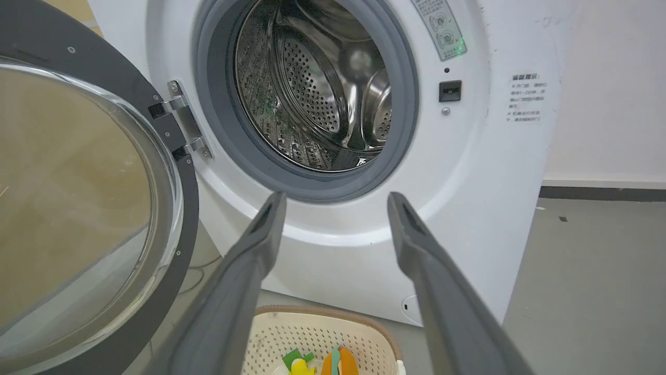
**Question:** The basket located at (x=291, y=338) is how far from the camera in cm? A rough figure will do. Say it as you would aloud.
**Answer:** forty-nine centimetres

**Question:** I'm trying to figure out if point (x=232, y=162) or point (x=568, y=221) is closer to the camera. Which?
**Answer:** point (x=232, y=162)

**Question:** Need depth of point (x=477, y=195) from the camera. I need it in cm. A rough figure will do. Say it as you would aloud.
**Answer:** thirty-one centimetres

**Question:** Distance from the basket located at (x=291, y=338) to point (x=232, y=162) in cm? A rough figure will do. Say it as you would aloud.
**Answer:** thirty-six centimetres

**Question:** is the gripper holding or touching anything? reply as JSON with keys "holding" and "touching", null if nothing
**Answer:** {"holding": null, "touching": null}

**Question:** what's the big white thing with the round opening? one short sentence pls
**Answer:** It's a front-loading washing machine.

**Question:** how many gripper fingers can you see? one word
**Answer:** Two

